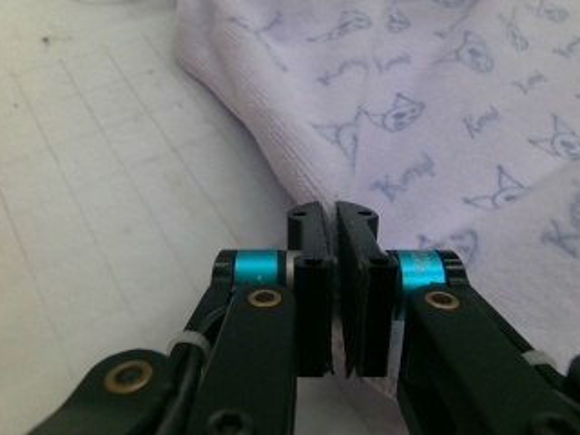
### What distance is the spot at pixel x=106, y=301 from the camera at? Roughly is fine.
12 cm.

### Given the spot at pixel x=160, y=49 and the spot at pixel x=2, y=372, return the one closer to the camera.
The spot at pixel x=2, y=372 is closer.

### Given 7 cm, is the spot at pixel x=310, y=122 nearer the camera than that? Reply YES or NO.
NO

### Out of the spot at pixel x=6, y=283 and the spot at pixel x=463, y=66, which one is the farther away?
The spot at pixel x=463, y=66, it's more distant.

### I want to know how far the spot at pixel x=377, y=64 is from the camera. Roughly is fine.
Around 18 cm.

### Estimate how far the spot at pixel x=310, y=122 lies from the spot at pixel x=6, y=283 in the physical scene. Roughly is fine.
The distance is about 11 cm.

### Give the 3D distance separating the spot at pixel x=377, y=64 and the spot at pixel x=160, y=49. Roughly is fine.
Close to 10 cm.

